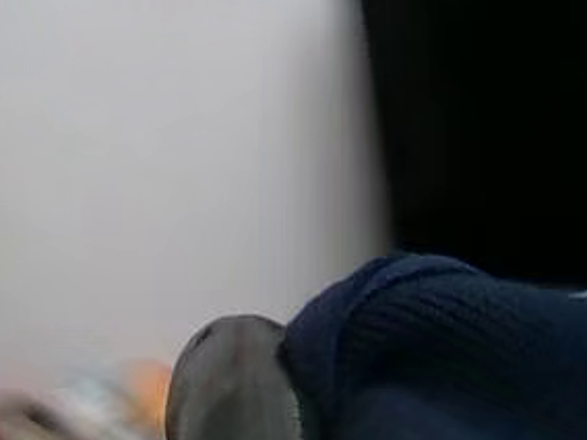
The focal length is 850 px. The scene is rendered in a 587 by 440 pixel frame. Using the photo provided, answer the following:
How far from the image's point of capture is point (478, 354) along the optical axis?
73 millimetres

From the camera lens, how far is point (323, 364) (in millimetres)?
74

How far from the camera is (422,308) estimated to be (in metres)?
0.07

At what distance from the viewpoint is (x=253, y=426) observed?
0.07 metres

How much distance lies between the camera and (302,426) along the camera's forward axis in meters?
0.07

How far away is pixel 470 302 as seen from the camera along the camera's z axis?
74mm
